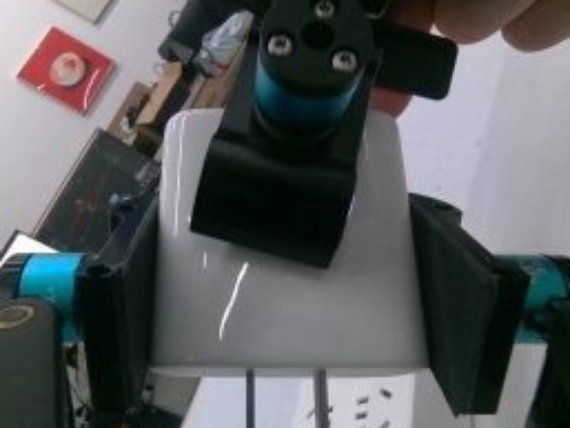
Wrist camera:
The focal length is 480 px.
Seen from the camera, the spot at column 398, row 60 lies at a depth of 0.14 m.
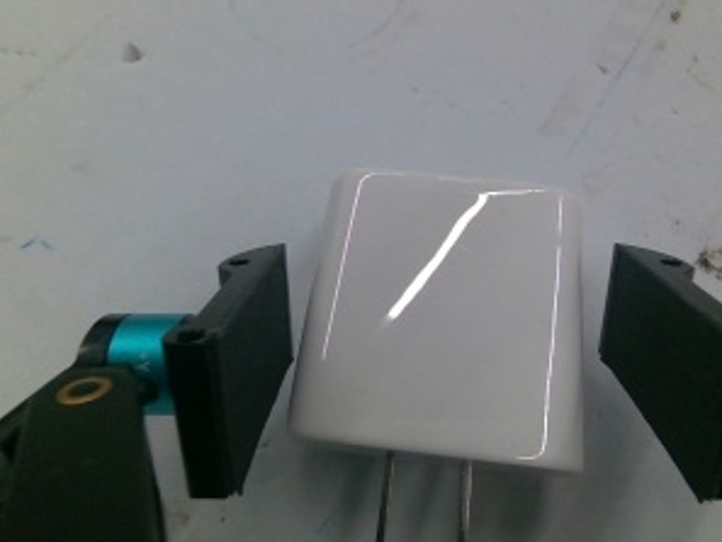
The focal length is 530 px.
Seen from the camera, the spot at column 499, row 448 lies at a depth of 0.08 m.
